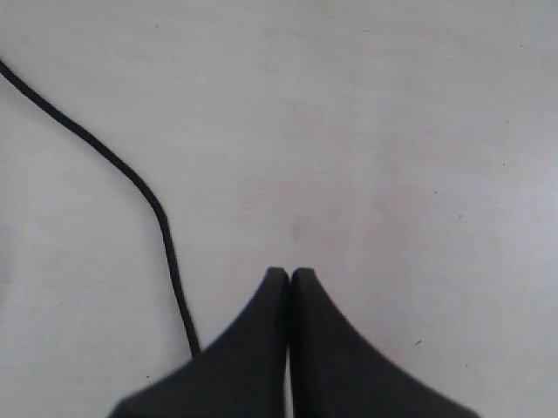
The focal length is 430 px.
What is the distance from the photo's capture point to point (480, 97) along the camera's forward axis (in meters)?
0.427

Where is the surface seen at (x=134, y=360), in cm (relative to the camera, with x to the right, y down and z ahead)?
(-10.4, 12.4, 31.5)

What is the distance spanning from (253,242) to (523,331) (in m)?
0.276

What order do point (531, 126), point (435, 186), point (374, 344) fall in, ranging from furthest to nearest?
point (531, 126) > point (435, 186) > point (374, 344)

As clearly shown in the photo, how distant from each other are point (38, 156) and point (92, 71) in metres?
0.075

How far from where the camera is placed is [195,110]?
13.69 inches

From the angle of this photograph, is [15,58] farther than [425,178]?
No

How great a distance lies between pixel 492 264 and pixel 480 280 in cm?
2.0

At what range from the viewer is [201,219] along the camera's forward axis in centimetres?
33.9

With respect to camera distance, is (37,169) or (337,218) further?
(337,218)

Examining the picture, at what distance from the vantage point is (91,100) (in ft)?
1.071

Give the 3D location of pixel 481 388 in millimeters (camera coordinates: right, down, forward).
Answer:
(184, 179, 392)

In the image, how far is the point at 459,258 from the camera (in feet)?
1.313

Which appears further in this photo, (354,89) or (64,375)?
(354,89)

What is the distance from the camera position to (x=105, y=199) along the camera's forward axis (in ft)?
1.053

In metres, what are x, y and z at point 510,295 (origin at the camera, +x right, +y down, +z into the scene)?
(0.220, 0.099, 0.411)

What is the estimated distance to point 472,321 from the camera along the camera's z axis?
0.397 metres

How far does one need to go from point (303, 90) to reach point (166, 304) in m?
0.210

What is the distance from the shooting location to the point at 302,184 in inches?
14.40

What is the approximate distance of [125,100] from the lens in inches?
13.12

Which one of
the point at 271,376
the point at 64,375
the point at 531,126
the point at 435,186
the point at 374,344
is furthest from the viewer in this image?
the point at 531,126

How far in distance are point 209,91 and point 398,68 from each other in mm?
180

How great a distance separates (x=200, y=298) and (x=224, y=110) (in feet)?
0.499
